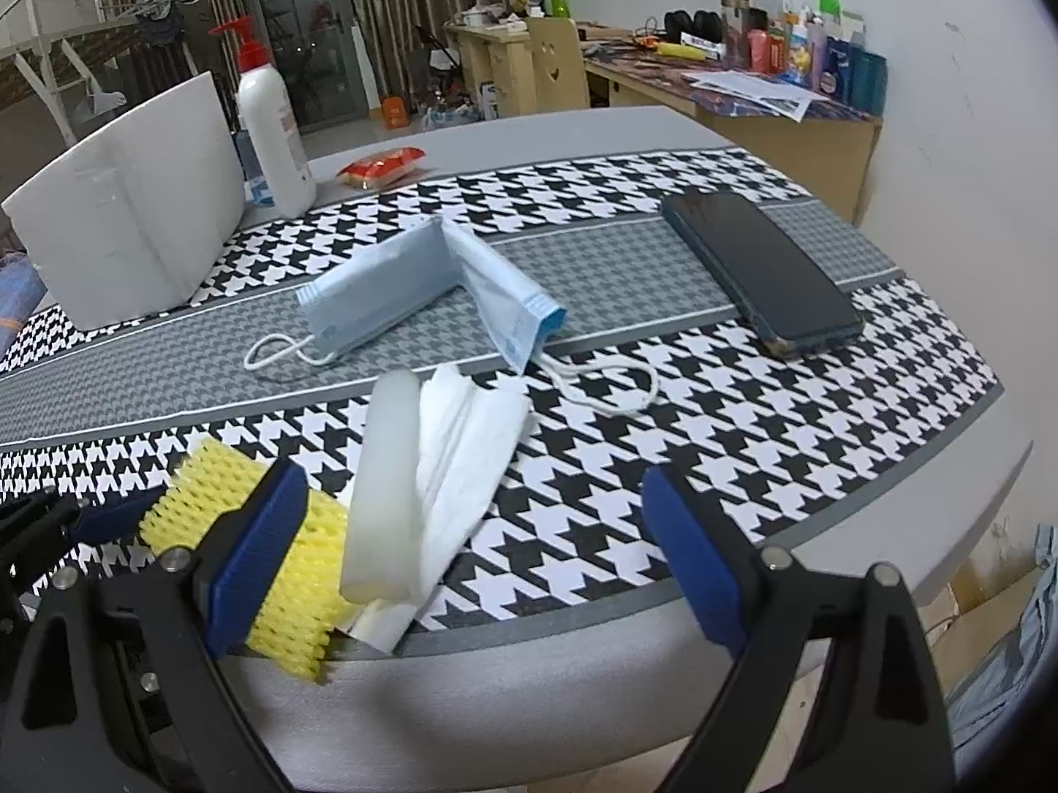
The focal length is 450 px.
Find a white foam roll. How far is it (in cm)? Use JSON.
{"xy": [386, 487], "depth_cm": 15.7}
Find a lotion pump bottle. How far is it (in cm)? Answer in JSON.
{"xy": [273, 136], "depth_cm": 32.9}
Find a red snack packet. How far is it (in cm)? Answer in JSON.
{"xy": [386, 165], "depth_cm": 38.1}
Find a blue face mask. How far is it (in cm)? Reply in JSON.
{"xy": [430, 289], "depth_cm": 25.2}
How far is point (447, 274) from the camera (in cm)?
25.3
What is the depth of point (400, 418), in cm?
18.6
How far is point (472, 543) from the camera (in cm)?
15.5
